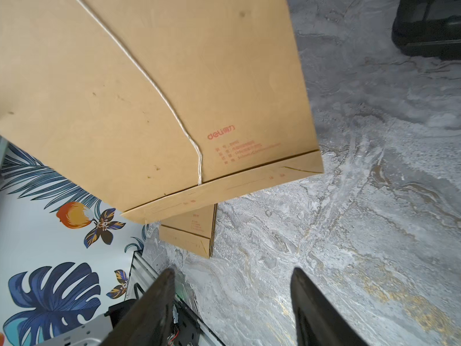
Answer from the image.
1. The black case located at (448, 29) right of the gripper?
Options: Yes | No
Yes
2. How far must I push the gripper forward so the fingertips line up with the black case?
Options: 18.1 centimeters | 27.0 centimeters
18.1 centimeters
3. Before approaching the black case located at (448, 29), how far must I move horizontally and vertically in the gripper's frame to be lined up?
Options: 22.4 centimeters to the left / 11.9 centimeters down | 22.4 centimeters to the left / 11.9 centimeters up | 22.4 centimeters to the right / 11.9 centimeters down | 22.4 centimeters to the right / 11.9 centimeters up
22.4 centimeters to the right / 11.9 centimeters up
